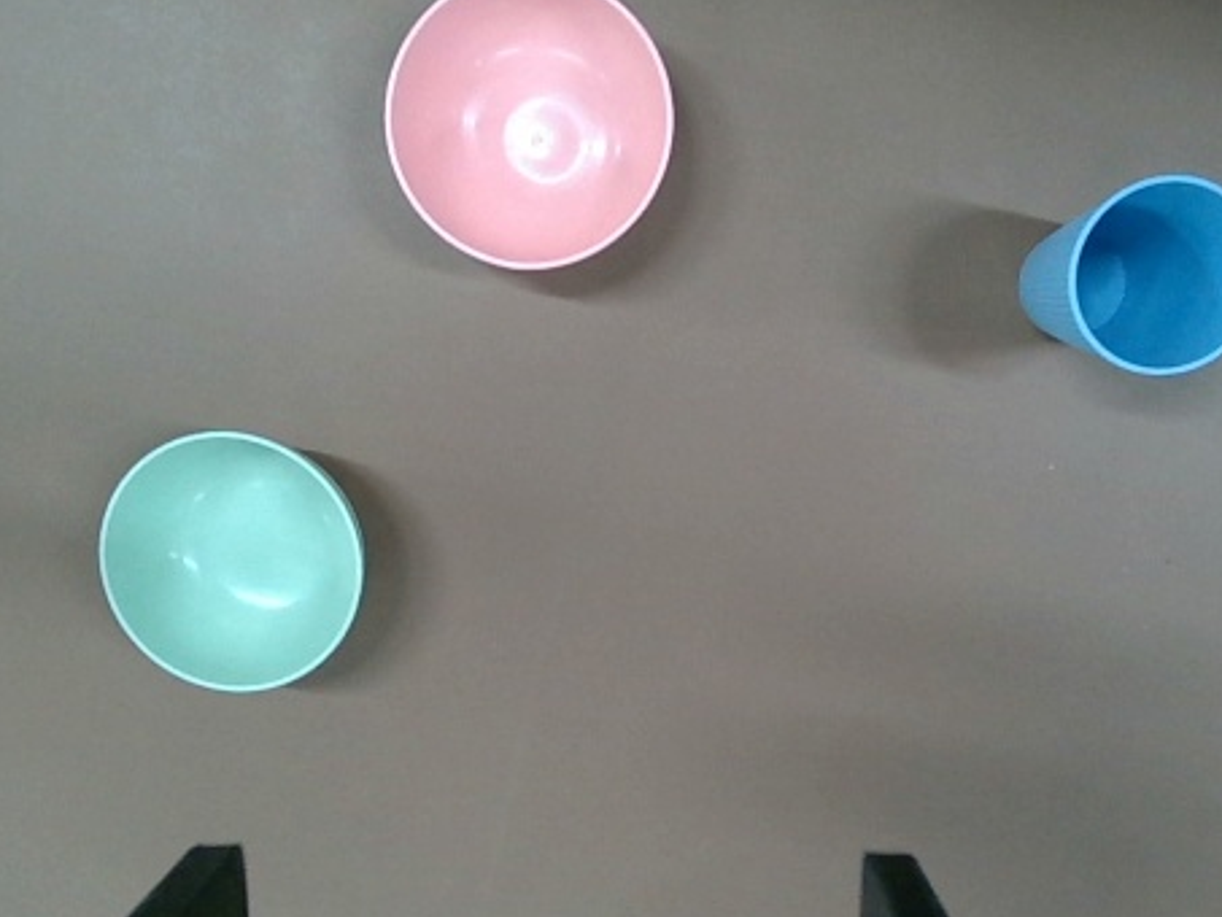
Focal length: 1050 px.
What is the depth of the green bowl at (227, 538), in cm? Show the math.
Physical size ≈ 13.3 cm
Edges: (101, 562), (362, 562)
Apparent size = 362 - 101 = 261 px
Depth = focal length · physical size / apparent size = 1050 · 13.3 / 261 = 53.5 cm
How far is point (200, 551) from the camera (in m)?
0.574
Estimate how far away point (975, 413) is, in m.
0.555
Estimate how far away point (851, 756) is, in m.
0.589
